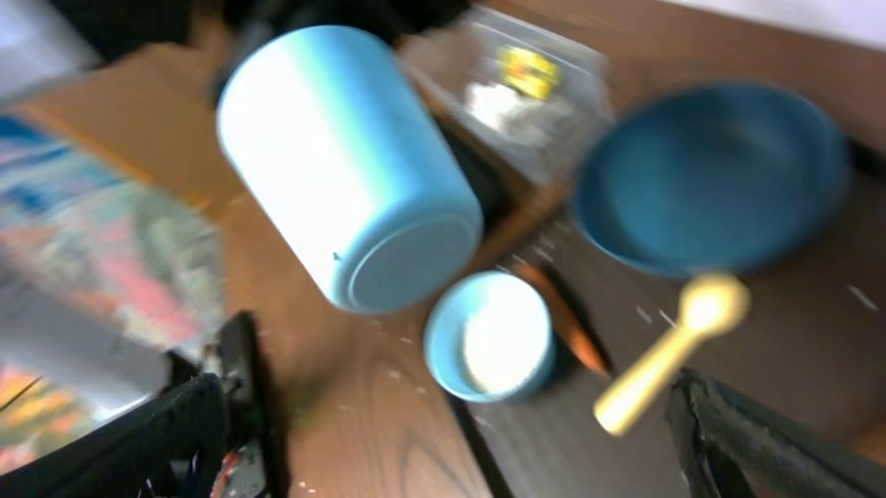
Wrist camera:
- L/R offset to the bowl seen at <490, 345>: 5 centimetres to the right
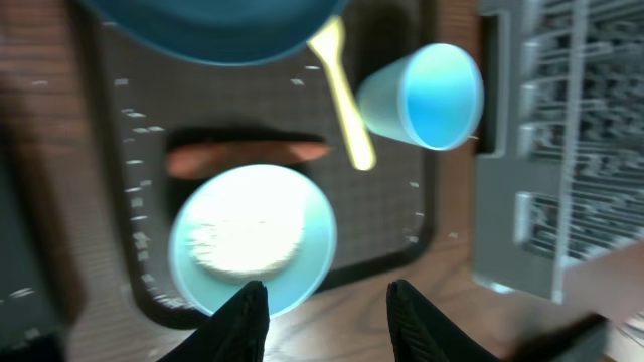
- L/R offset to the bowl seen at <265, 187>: 5 centimetres to the left
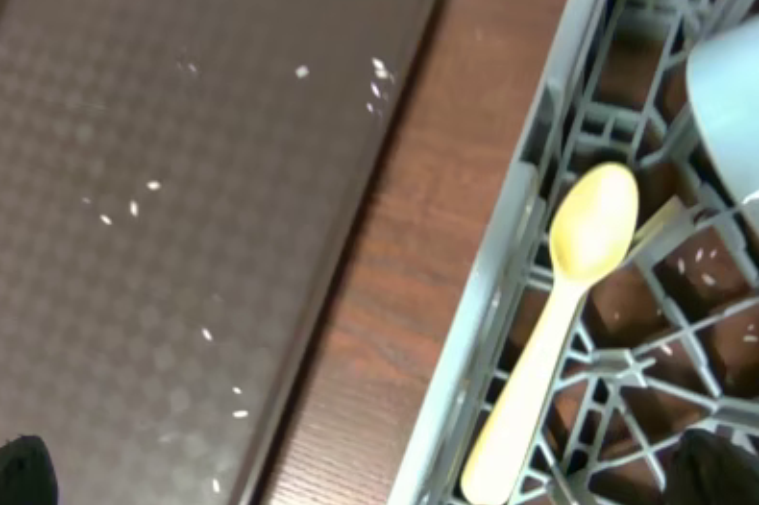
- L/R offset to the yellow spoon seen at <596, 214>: 10 centimetres to the right
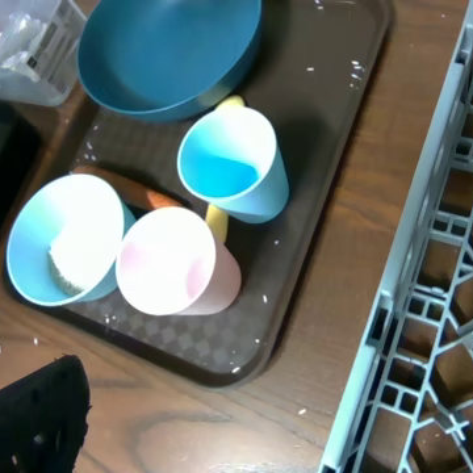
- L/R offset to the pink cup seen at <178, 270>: 10 centimetres to the left
